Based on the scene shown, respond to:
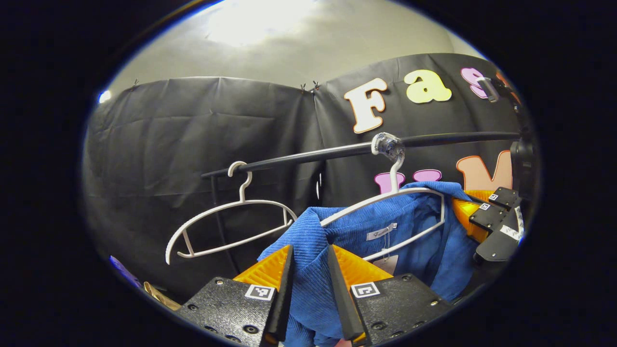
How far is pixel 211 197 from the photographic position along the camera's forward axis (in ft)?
1.77

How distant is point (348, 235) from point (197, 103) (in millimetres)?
823

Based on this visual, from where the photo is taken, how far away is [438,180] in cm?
41.7

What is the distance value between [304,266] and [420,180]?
56.8 centimetres

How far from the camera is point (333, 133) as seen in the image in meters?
0.81

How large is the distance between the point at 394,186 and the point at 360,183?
55.4 centimetres

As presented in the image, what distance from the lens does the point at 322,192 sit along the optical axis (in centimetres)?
88.0

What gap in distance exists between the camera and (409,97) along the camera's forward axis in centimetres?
47.9

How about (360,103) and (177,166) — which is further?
(360,103)

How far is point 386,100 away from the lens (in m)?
0.56

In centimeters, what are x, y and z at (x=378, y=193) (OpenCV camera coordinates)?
(31.7, 9.4, 64.1)

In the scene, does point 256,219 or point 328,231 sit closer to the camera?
point 328,231

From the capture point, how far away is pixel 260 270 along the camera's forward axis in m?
0.08

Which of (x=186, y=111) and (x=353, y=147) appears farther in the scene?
(x=186, y=111)

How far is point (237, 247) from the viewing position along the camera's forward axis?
556 mm

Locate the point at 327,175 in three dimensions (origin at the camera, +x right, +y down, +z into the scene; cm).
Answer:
(10.6, -0.1, 84.7)

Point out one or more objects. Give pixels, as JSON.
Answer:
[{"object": "blue corduroy garment", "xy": [422, 265]}, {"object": "black rail", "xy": [458, 140]}, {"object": "empty white hanger", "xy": [231, 226]}, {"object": "purple scrap", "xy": [120, 270]}]

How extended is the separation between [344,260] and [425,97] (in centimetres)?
73.2
